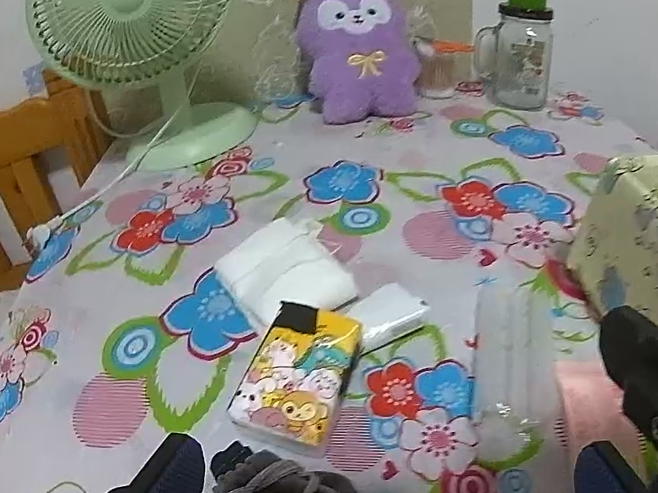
Would a sleeve tailored to the yellow cartoon tissue pack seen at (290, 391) be too loose on the purple plush?
No
Would the yellow cartoon tissue pack overhang the gripper more than the purple plush does?
No
